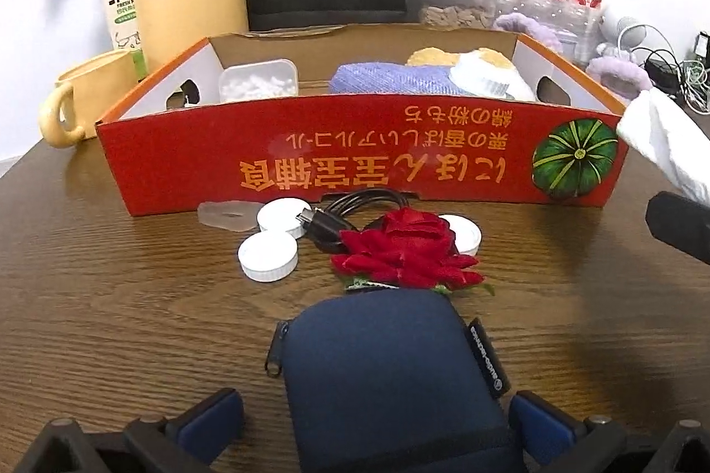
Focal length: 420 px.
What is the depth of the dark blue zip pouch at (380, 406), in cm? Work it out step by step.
Actual span ≈ 7.2 cm
Endpoints: (293, 429), (504, 376)
Apparent span = √((504 − 293)² + (429 − 376)²) = 218 px
Distance from the camera = focal length × actual span / apparent span = 420 × 7.2 / 218 = 13.9 cm
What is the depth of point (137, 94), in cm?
22.6
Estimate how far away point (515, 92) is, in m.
0.28
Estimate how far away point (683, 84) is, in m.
0.50
